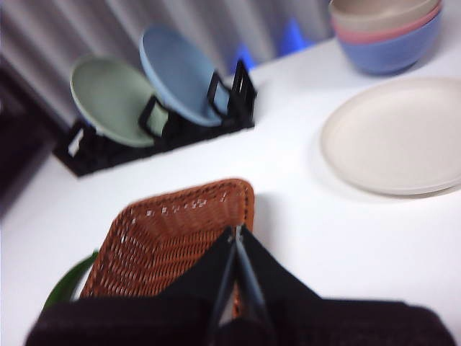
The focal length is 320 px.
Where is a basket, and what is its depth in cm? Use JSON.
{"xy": [160, 234], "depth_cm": 44.2}
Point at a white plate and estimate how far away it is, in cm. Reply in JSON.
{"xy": [391, 140], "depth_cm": 40.7}
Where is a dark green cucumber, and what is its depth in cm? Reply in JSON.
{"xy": [63, 291], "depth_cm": 45.4}
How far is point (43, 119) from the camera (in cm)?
84.5
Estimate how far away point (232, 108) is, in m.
0.58
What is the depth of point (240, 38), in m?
0.70
